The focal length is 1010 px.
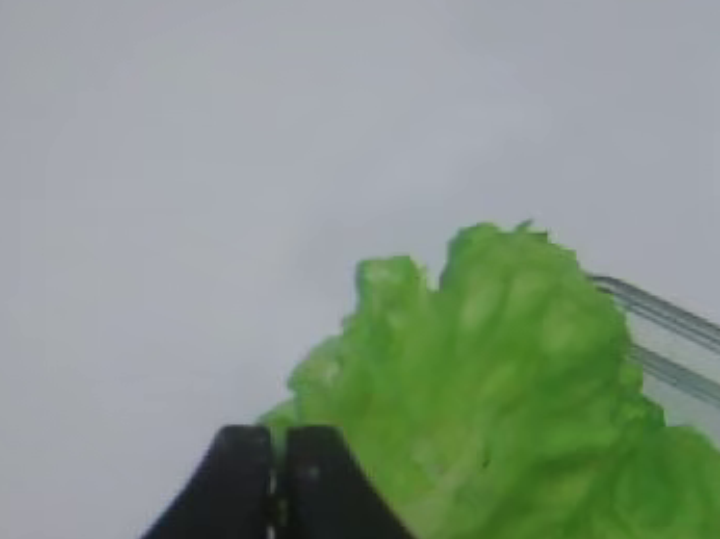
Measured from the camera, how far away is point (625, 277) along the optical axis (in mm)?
308

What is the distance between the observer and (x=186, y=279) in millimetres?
345

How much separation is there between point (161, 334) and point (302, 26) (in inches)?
5.62

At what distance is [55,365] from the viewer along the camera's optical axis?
1.108 feet

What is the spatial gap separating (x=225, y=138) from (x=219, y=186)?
0.076ft

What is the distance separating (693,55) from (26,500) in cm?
26.0

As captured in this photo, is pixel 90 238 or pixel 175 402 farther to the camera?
pixel 90 238

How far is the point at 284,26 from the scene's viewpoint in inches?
15.98

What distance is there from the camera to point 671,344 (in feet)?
0.893

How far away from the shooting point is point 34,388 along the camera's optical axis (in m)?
0.334

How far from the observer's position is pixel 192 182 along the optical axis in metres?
0.370

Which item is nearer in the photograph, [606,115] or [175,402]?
[175,402]

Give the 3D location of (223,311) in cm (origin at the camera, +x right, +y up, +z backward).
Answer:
(-4.5, -1.4, -33.4)

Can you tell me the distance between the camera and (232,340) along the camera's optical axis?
12.86 inches

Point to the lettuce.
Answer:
[592, 515]

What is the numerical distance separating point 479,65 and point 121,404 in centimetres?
17.3

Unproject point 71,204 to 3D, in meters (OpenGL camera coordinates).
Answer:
(-0.109, 0.024, -0.378)

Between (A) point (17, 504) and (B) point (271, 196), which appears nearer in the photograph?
(A) point (17, 504)
